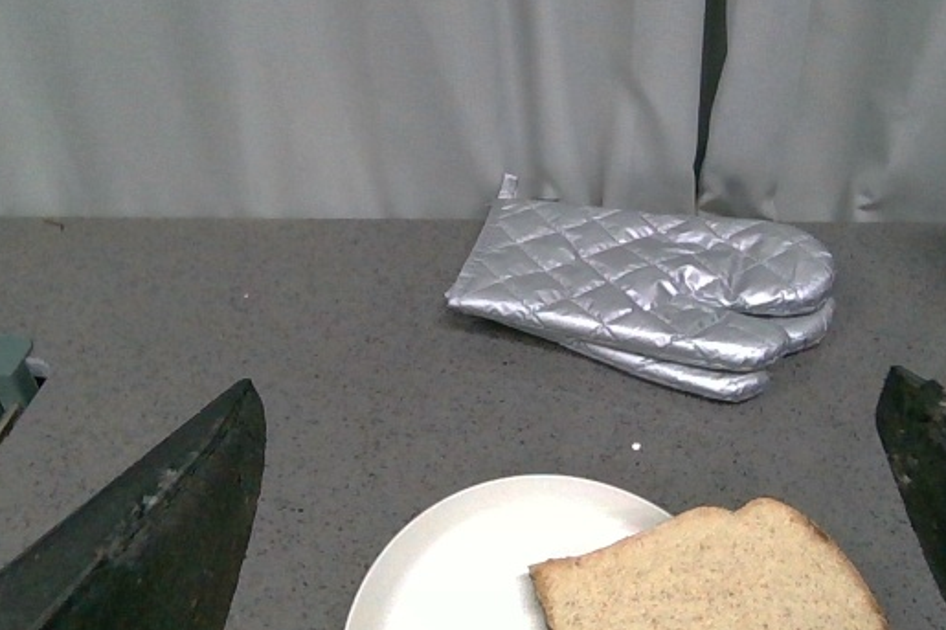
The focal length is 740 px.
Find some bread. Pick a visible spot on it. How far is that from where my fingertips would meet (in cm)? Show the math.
Where the fingertips would meet: pixel (567, 397), depth ≈ 10.2 cm
Bread: pixel (717, 601), depth ≈ 32.2 cm
Ahead = object depth - fingertip depth = 32.2 - 10.2 = 22.0 cm
Right of the fingertips ≈ 8.9 cm
Down from the fingertips ≈ 13.1 cm
Straight-line distance = √(ahead² + right² + down²) = √(22.0² + 8.9² + 13.1²) = 27.1 cm
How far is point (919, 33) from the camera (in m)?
0.563
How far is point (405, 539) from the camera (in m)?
0.361
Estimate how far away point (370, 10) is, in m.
0.544
